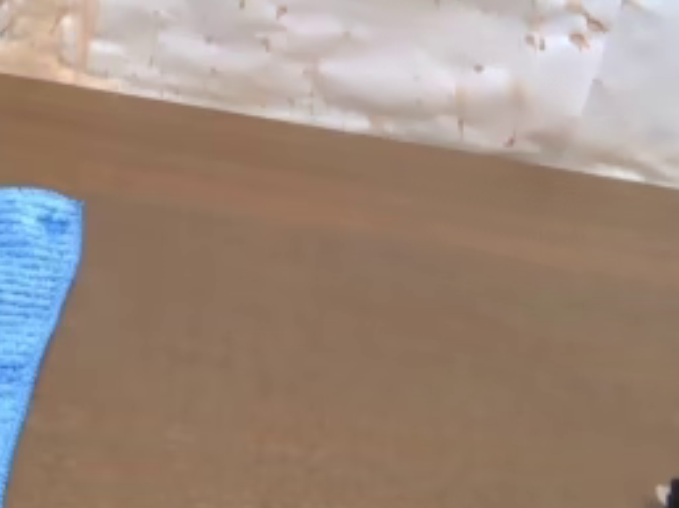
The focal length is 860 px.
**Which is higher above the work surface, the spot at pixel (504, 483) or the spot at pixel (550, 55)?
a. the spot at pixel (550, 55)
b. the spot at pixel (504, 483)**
a

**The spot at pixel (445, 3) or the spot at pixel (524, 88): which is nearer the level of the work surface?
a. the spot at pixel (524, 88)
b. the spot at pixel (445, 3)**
a

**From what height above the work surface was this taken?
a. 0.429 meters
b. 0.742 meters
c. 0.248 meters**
c

